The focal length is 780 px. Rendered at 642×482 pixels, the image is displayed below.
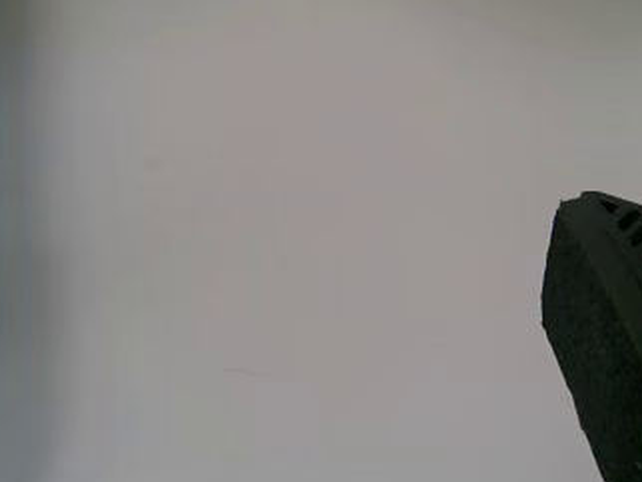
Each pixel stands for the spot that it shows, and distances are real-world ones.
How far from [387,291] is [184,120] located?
123 mm

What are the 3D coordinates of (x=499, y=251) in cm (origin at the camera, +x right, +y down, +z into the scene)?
(8.3, 0.4, 36.4)

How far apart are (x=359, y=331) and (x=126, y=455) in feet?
0.38

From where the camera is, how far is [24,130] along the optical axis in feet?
1.16

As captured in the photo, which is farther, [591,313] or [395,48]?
[395,48]

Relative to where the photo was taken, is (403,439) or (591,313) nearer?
(591,313)

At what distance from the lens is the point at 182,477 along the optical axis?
34.8cm

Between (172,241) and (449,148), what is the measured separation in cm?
13.6

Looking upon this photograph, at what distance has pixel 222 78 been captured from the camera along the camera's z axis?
14.23 inches

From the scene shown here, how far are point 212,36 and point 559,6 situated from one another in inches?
6.74

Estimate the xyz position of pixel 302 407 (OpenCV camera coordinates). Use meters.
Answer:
(-0.008, 0.072, 0.353)

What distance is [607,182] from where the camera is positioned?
1.211 feet

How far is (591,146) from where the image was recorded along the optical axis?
0.37 metres

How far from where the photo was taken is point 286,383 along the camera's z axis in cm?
35.4

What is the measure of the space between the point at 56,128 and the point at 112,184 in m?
0.04

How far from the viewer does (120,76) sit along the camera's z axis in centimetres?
35.9

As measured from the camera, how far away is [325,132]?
1.189ft

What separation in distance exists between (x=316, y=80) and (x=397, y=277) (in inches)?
3.93

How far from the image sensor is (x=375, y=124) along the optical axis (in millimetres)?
364

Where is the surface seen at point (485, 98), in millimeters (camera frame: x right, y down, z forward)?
(79, -68, 368)

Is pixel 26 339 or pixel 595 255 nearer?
pixel 595 255
